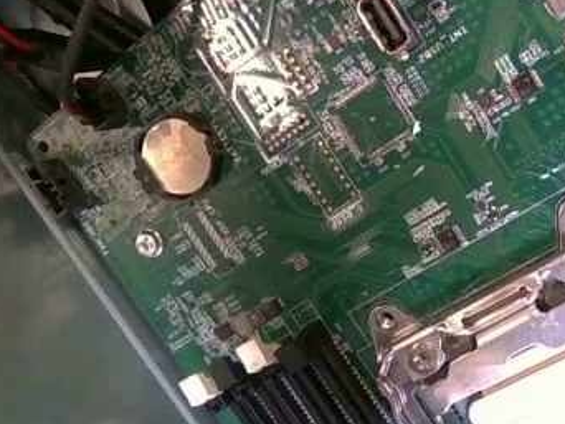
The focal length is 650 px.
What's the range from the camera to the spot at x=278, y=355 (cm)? 16.1 centimetres
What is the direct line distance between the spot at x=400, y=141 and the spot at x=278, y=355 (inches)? 2.4 inches
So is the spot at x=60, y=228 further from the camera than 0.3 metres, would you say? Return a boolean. false
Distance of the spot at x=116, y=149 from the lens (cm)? 18.8 centimetres
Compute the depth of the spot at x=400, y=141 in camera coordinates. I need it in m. 0.162 metres
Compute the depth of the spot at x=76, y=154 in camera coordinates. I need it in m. 0.193 metres
